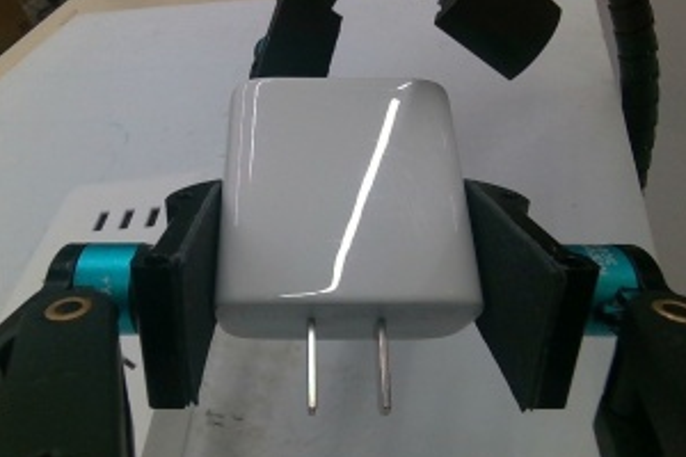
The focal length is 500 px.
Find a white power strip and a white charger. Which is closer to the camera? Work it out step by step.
White power strip: at (113, 211), depth ≈ 24.8 cm
White charger: at (348, 252), depth ≈ 8.0 cm
Depths: 8.0 < 24.8
Answer: white charger
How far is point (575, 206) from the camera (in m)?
0.229
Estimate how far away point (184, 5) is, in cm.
49.7
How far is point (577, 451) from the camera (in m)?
0.161
